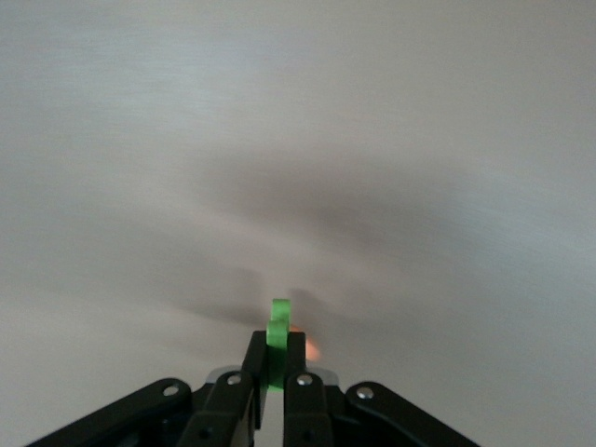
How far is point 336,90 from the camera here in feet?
0.543

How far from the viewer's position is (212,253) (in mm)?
181

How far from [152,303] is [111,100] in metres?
0.100

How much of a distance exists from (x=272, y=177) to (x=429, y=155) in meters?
0.077

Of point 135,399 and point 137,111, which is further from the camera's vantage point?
point 137,111

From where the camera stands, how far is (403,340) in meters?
0.196

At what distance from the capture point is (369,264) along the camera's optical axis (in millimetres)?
185

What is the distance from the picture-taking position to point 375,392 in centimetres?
10.9

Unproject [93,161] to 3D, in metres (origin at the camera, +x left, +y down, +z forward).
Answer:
(0.097, -0.031, 0.168)

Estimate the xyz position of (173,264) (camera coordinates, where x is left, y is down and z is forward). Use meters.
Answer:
(0.064, 0.018, 0.181)

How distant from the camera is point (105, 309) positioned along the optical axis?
7.30 inches

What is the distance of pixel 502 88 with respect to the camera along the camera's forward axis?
6.61 inches

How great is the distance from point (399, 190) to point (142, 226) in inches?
5.01

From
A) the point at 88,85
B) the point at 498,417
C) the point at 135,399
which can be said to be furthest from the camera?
the point at 498,417

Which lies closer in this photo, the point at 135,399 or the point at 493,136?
the point at 135,399

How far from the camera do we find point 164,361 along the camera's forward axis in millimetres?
194

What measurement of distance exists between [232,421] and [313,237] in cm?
10.3

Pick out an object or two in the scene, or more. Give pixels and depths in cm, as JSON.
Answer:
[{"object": "green letter", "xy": [277, 338], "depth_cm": 14.6}]
